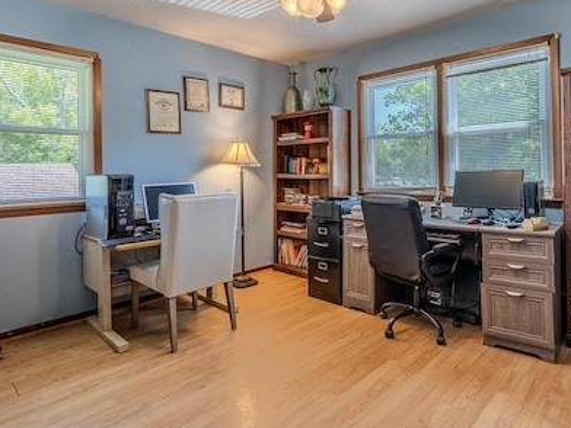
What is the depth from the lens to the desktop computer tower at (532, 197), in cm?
271.1
